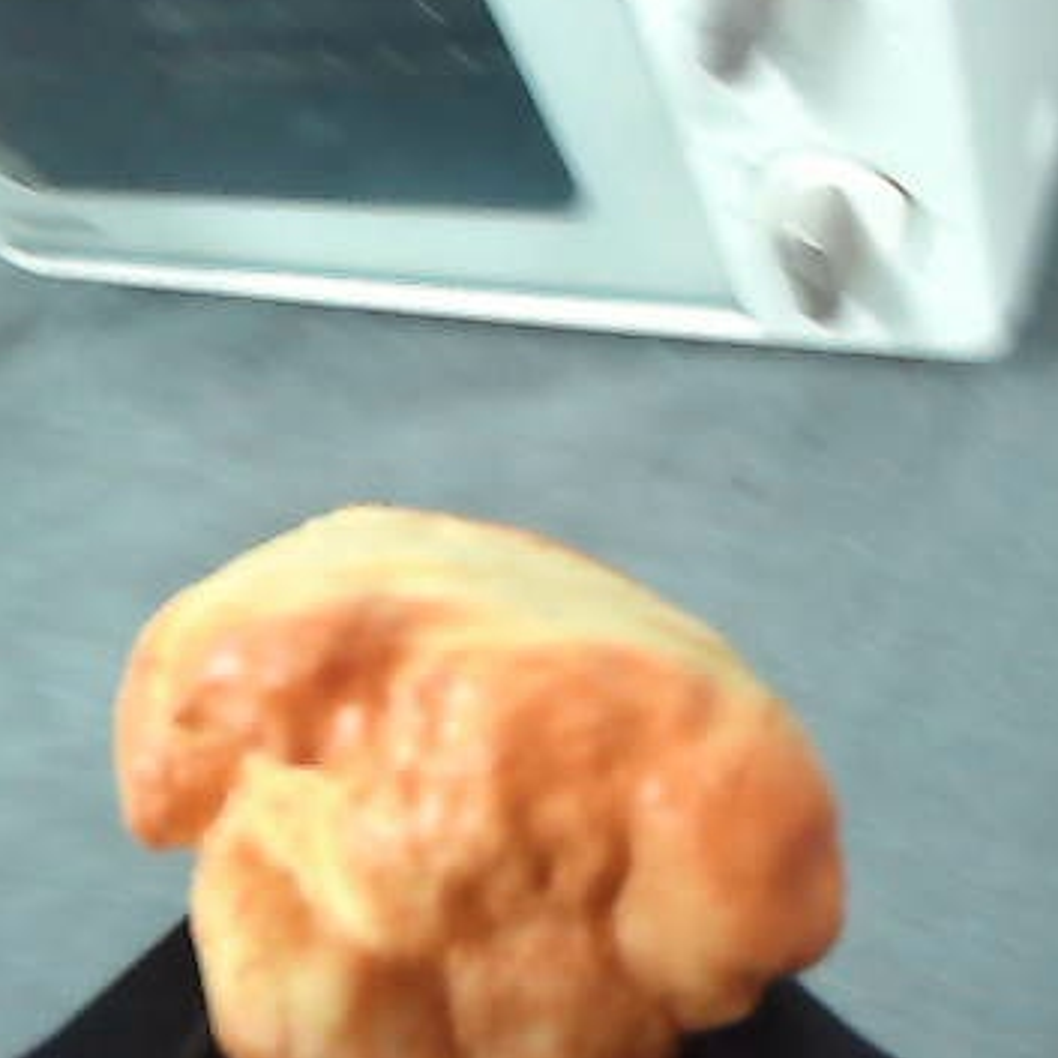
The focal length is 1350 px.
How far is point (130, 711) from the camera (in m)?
0.091
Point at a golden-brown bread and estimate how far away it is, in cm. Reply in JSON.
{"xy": [481, 825], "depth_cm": 7.8}
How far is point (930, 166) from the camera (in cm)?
28.5
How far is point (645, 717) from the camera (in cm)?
8.3
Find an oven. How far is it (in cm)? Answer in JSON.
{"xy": [361, 106], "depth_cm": 35.6}
